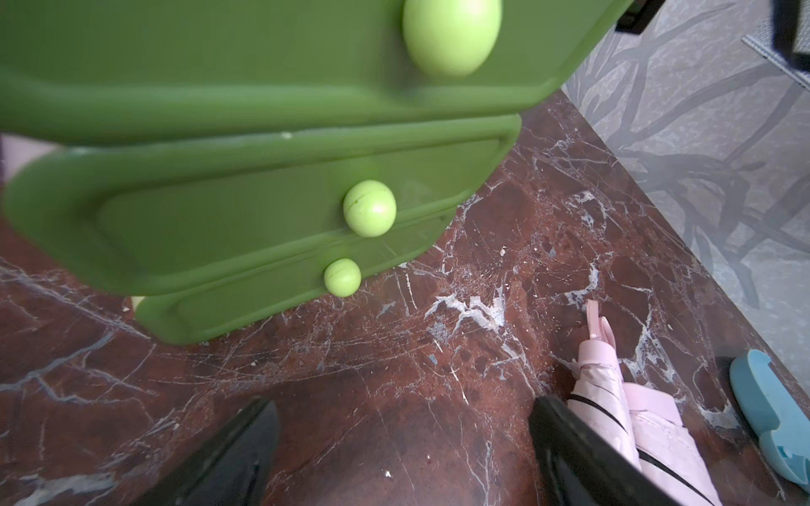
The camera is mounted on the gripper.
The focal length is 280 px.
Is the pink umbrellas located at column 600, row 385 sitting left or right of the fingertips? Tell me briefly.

Right, I think.

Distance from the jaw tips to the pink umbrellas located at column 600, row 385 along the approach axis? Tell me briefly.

Looks like 9.1 centimetres.

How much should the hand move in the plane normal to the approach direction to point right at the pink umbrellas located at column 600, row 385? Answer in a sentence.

Move the gripper 15.4 centimetres right and 9.9 centimetres down.

